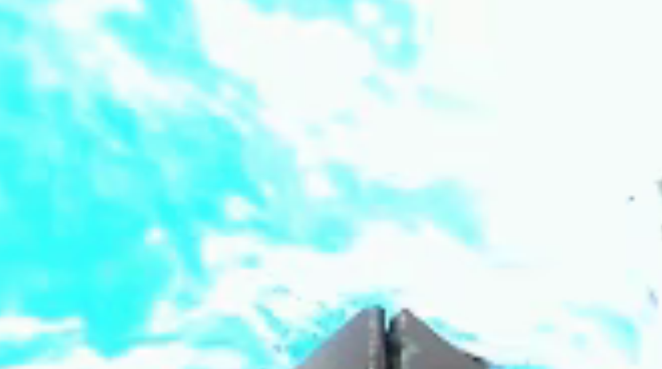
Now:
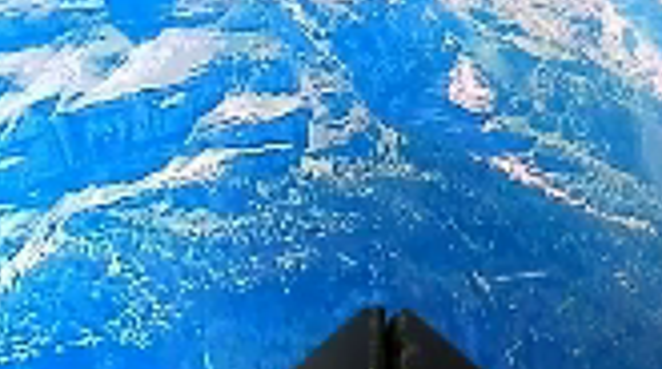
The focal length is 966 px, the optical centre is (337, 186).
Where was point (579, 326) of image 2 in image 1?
out of view
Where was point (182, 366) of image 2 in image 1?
out of view
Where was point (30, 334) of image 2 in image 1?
out of view
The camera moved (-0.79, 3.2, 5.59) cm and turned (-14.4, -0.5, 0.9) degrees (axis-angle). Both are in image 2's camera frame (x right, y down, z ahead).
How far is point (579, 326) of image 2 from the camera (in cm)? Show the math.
In image 1: out of view, so can't triangulate
Depth by eye ≈ 58.2 cm
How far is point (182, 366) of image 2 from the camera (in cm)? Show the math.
In image 1: out of view, so can't triangulate
Depth by eye ≈ 47.7 cm
